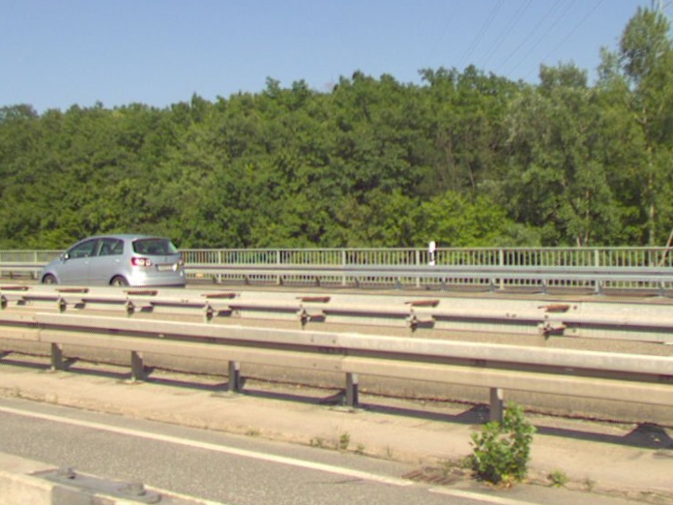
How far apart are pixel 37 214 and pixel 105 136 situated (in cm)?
917

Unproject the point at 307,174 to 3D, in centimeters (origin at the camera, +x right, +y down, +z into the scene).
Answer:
(-160, -401, 5095)

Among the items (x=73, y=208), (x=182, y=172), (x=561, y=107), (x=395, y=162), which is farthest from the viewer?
(x=73, y=208)

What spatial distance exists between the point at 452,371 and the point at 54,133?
72717mm

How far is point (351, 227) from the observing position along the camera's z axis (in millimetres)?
48579

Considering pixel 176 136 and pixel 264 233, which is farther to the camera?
pixel 176 136

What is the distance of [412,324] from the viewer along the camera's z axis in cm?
900

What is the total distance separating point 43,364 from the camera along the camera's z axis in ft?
36.7

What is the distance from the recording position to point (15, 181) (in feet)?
225

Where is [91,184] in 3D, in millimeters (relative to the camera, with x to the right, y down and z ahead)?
(-15519, -4174, 59894)

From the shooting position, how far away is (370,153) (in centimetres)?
5142

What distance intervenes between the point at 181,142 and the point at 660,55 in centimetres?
2556

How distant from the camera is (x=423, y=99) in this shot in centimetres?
5658

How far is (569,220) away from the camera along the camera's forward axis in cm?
4441

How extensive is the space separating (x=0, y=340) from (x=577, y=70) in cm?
4075

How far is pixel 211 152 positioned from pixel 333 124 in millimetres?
7063

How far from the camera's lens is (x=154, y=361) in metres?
10.2

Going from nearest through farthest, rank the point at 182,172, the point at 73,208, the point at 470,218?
the point at 470,218, the point at 182,172, the point at 73,208

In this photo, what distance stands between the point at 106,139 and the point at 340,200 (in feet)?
77.1

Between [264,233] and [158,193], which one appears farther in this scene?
[158,193]

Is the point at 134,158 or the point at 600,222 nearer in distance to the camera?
the point at 600,222

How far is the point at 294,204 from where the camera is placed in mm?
49889

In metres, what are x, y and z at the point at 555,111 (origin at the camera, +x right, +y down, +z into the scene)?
(10.28, -6.47, 46.18)
